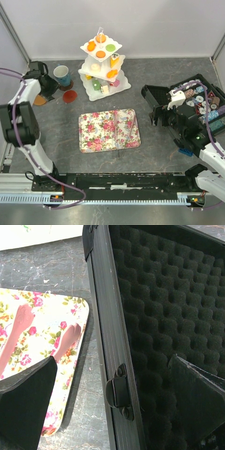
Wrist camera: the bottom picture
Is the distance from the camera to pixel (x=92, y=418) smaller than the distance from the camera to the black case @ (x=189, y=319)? nope
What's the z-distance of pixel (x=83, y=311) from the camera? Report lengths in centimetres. 33.3 cm
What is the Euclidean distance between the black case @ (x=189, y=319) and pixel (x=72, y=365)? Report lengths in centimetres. 19.0 cm
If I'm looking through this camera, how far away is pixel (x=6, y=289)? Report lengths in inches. 14.4 in
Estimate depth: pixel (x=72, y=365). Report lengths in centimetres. 31.1 cm
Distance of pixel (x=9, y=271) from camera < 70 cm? yep
